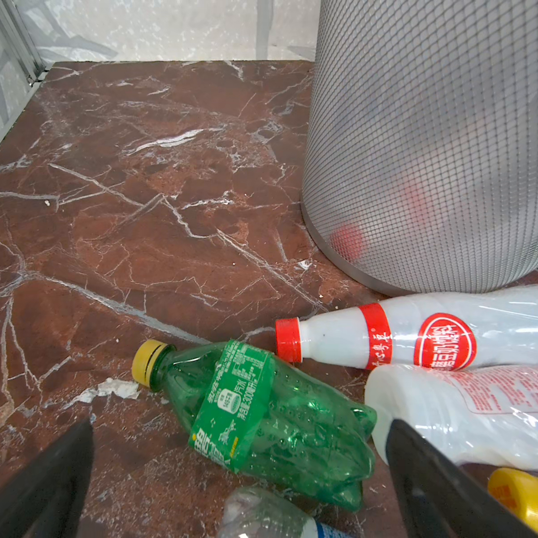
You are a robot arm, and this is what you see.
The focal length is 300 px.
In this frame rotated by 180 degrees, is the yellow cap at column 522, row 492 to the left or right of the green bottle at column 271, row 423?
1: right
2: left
2
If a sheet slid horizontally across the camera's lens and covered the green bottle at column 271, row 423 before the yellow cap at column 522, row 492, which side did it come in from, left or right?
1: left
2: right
1
